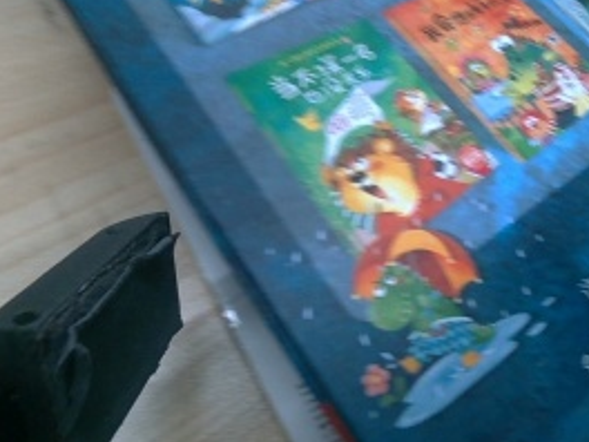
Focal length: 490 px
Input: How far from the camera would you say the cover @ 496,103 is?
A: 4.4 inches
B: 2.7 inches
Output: A
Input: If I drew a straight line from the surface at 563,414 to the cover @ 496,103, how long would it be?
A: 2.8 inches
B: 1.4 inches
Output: A
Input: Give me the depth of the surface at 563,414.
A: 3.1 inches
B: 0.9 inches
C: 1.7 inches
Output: A
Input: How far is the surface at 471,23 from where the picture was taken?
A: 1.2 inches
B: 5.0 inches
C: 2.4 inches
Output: B
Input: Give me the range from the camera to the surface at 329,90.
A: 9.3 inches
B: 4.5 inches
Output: B
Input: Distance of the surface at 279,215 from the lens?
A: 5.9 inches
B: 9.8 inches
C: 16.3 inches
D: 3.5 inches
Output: D
